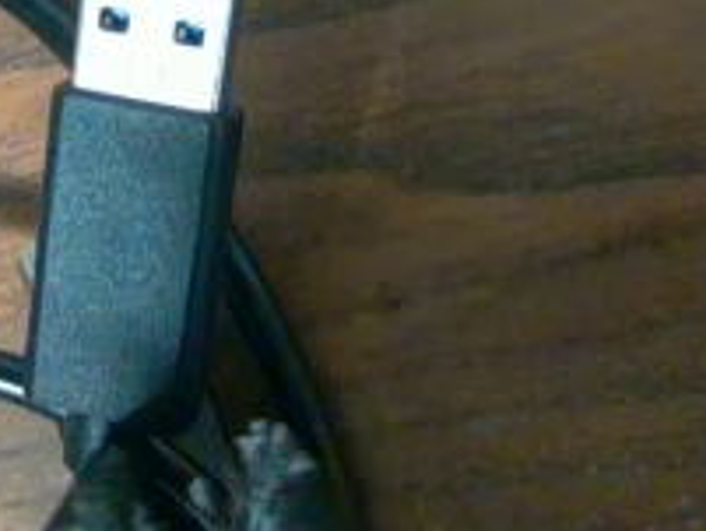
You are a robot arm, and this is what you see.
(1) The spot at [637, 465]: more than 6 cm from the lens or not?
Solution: Yes.
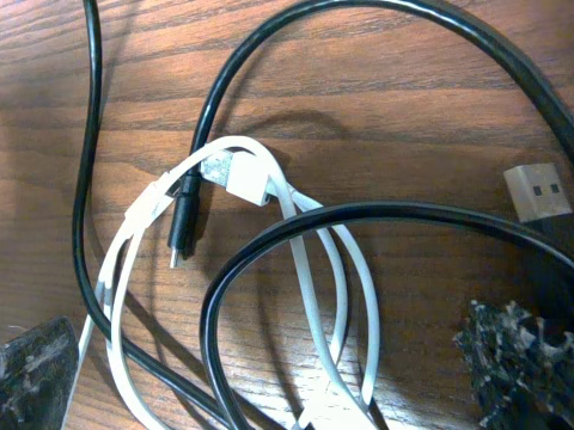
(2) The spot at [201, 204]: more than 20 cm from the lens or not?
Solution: No.
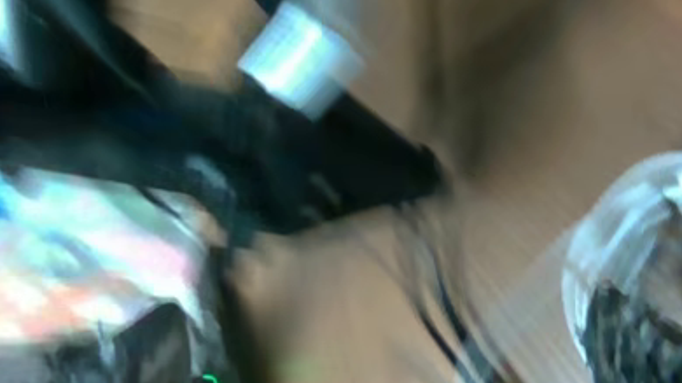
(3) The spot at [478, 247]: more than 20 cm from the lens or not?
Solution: Yes.
